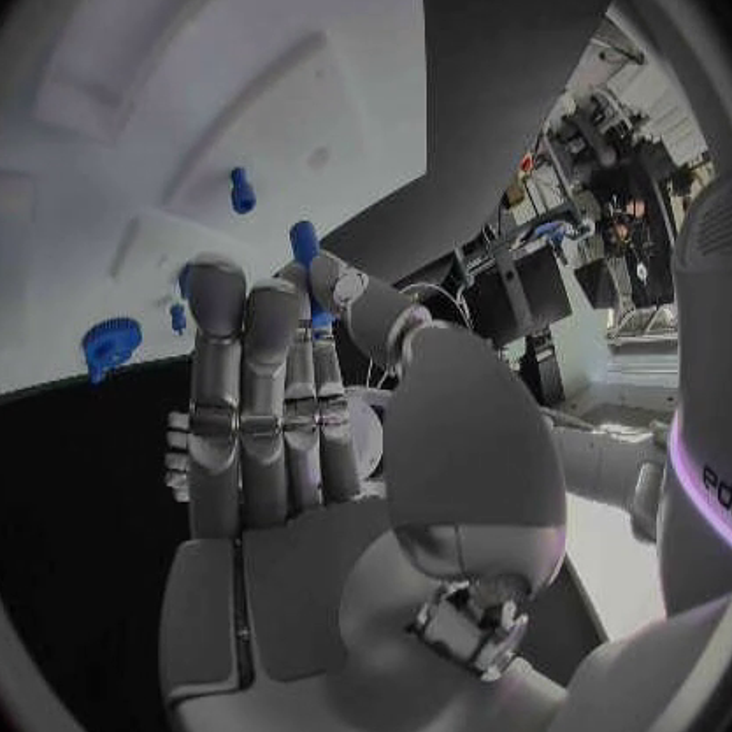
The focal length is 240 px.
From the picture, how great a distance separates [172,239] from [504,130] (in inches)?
11.90

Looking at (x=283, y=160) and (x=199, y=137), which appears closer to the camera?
(x=199, y=137)

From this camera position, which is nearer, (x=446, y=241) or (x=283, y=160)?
(x=283, y=160)

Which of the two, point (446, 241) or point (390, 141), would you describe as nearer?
point (390, 141)

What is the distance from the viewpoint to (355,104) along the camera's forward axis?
4.09 inches

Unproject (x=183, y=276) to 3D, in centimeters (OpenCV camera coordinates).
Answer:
(-14.1, -5.5, 14.4)

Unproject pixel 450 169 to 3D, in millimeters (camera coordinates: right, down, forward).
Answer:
(92, -171, 213)

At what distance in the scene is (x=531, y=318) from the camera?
954 mm

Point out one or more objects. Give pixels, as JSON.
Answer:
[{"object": "gear", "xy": [111, 343]}, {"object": "small blue peg", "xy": [306, 246]}, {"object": "board", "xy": [158, 100]}]

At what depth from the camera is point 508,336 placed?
1052mm

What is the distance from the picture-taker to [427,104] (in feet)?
0.404

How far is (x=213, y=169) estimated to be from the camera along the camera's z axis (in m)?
0.095

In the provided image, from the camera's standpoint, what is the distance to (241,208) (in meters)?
0.105

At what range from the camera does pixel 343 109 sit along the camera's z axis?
0.104 metres

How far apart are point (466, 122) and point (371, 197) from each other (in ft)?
0.346

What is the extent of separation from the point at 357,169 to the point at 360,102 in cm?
5.7

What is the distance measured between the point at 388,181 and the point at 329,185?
0.065 m

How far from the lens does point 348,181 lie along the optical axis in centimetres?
17.0
